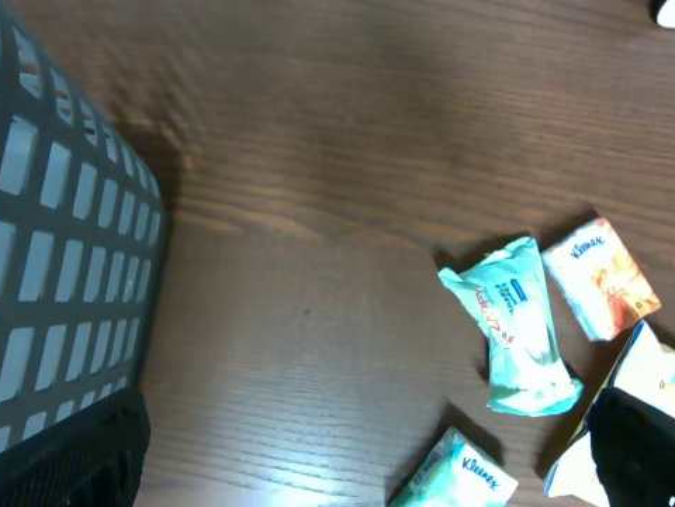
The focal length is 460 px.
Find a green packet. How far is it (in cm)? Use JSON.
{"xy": [498, 289], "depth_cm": 30.7}
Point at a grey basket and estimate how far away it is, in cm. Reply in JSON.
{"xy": [40, 217], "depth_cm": 16.8}
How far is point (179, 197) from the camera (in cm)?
34.5
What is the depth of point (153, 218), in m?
0.286
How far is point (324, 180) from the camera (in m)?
0.349
